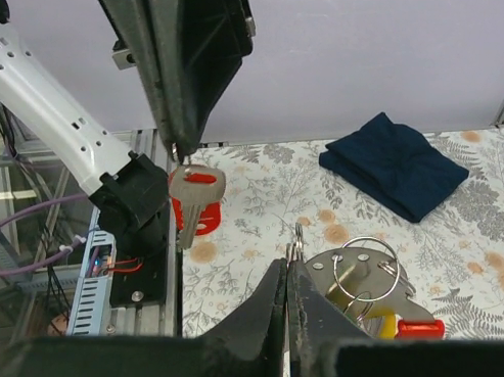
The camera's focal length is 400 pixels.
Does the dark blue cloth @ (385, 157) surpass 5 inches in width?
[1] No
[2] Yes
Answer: 2
